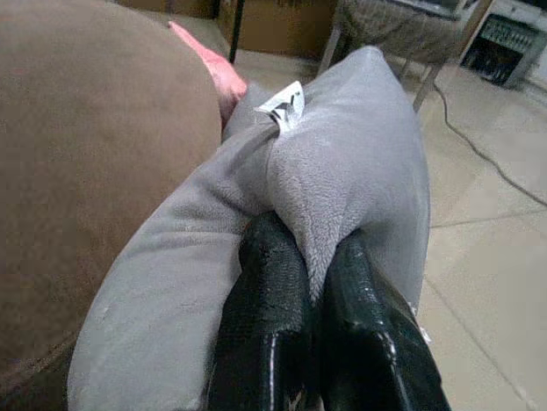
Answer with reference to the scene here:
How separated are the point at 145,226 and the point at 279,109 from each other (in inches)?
2.62

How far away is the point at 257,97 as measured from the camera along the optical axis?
21.10 inches

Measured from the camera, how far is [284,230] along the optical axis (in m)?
0.076

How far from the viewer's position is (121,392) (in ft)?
0.242

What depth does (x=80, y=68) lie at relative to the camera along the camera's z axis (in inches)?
12.97

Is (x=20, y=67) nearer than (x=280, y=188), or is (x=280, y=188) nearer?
(x=280, y=188)

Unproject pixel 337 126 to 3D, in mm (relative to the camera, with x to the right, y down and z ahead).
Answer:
(21, -25, 115)

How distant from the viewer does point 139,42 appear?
16.95 inches

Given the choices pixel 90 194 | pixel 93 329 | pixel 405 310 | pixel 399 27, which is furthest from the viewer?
pixel 399 27

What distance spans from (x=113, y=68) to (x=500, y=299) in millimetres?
915

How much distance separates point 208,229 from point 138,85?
28.5 centimetres

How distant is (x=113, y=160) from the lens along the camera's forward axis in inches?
10.56

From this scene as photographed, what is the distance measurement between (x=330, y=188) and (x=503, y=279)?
3.277 feet

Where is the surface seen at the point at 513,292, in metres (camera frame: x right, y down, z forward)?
(0.579, 0.211, 0.862)

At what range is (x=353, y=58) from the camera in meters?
0.241

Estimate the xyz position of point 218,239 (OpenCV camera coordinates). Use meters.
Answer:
(-0.017, 0.011, 0.114)

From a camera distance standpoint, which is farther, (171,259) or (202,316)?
(171,259)

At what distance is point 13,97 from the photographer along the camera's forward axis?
0.270m

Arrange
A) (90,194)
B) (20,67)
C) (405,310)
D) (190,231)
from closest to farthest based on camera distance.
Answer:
(405,310), (190,231), (90,194), (20,67)

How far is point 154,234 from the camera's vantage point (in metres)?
0.125

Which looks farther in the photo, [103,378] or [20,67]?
[20,67]

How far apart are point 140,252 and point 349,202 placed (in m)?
0.074

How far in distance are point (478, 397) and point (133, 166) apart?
27.63 inches
